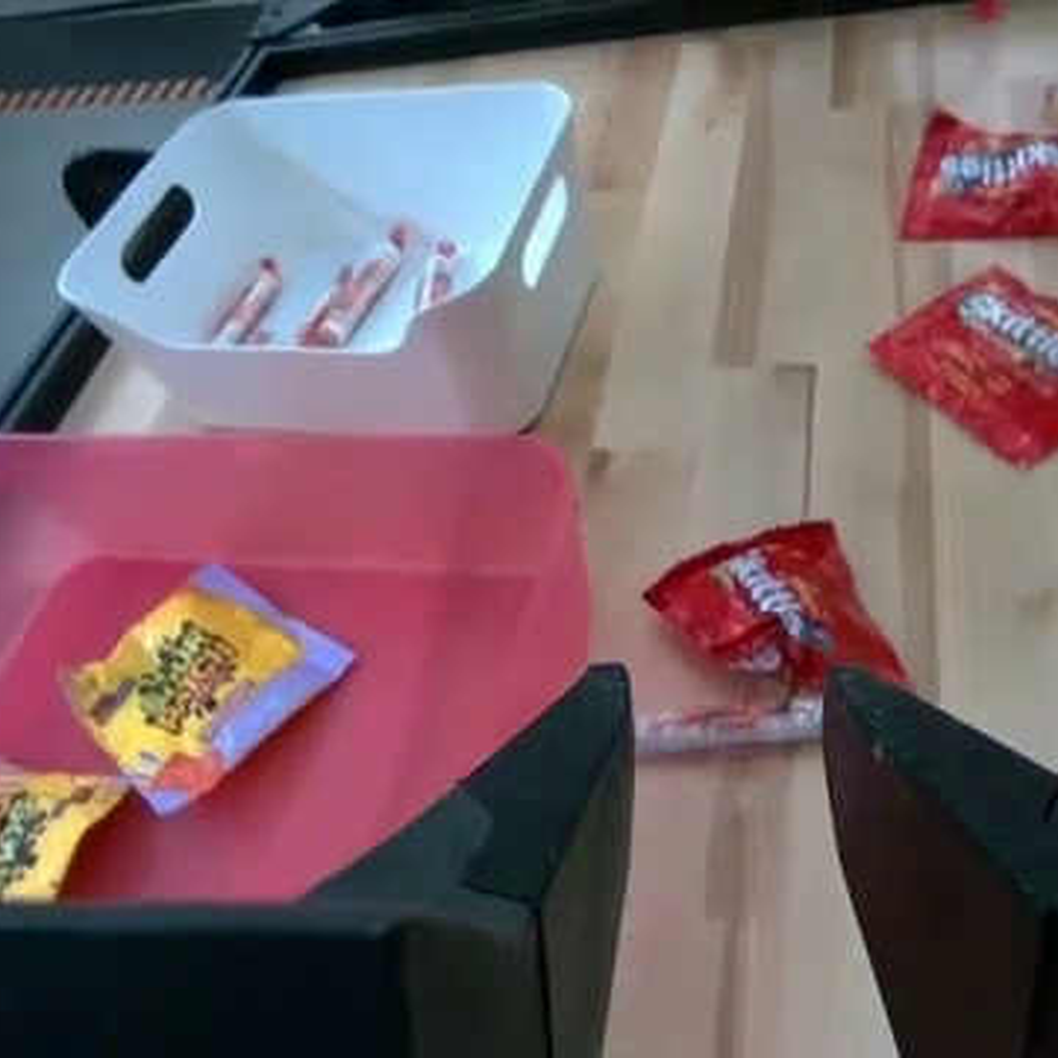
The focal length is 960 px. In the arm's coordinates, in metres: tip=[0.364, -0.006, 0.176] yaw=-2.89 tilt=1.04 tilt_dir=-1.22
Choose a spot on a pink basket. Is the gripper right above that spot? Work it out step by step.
Pink basket: pixel (136, 504)
Going straight down, the gripper lands at: (802, 1040)
Offset right in the image ≈ -0.233 m
Offset up in the image ≈ 0.186 m
Image right, in the arm's axes = (cos(yaw), sin(yaw)) = (cos(-2.89), sin(-2.89)) = (-0.969, -0.249)
Image up, in the arm's axes = (-sin(yaw), cos(yaw)) = (0.249, -0.969)
Move = offset right * image right + offset up * image up = -0.233 * (-0.969, -0.249) + 0.186 * (0.249, -0.969) = (0.272, -0.122) m
New position = tip + move = (0.364, -0.006) + (0.272, -0.122) = (0.636, -0.128) m
Length of the move = sqrt(0.272^2 + (-0.122)^2) = 0.298 m
Lined up (within 0.02 m)? 0.298 >= 0.02, so no
